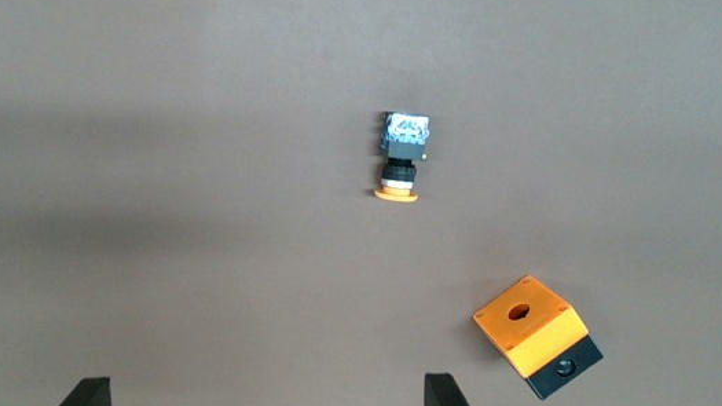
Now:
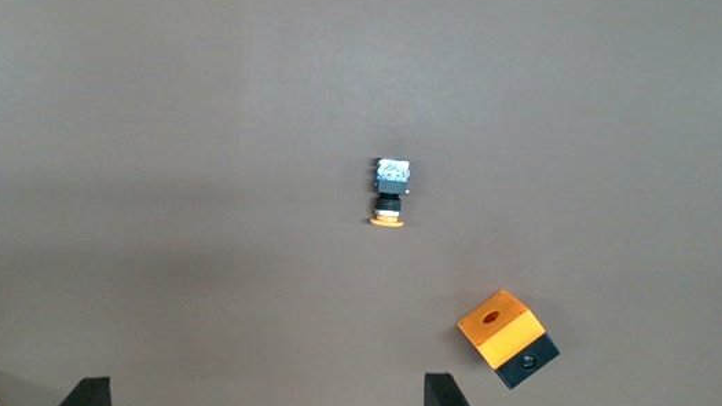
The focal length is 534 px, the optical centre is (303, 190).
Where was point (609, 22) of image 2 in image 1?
out of view
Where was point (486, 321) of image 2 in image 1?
[512, 316]
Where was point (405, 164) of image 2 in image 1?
[422, 121]
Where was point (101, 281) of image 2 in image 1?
[21, 271]
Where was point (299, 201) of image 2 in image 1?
[283, 167]
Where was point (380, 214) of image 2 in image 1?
[388, 185]
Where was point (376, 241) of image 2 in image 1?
[380, 218]
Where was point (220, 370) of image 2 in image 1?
[182, 377]
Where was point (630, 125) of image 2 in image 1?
[697, 75]
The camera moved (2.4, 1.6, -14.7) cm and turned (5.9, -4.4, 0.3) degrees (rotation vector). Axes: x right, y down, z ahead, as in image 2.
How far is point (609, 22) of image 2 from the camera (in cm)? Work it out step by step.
Same point in image 1: out of view, so can't triangulate
Depth: about 61.0 cm
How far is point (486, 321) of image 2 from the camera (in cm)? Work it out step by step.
Same point in image 1: (512, 316)
Lens distortion: small
Without the rotation = (512, 316) rotated by (-5.9, 4.4, -0.3) degrees = (569, 380)
Parallax in x = 569 - 486 = 83 px
Pixels from centre = 569 - 303 = 266 px
Depth = (focal length * move right - pixels from centre * move ahead) / parallax = (534 * 2.4 - 266 * (-14.7)) / 83 = (1281.6 - (-3910.2)) / 83 = 5191.8 / 83 = 62.6 cm
